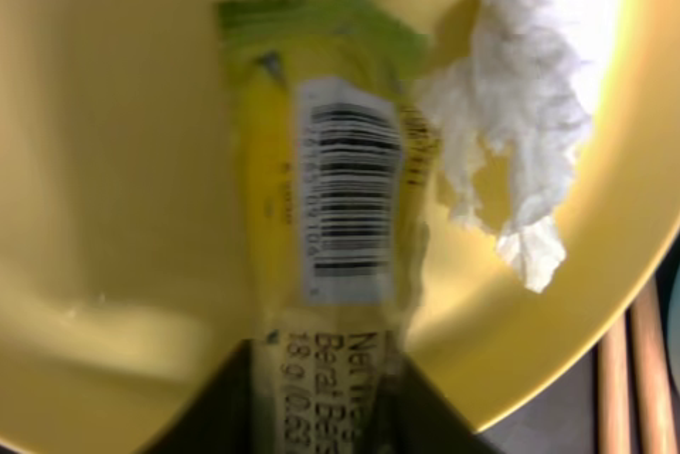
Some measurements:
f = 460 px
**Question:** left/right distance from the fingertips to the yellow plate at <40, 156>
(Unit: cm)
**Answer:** 5.7 centimeters left.

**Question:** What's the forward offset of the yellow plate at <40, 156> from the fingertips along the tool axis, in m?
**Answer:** 0.021 meters.

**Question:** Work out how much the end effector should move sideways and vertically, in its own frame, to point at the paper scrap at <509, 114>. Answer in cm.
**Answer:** 3.8 centimeters right; 4.9 centimeters up.

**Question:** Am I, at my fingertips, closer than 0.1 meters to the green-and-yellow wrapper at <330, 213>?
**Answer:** Yep.

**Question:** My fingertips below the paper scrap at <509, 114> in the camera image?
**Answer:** Yep.

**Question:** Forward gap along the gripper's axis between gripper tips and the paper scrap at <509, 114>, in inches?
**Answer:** 0.5 inches.

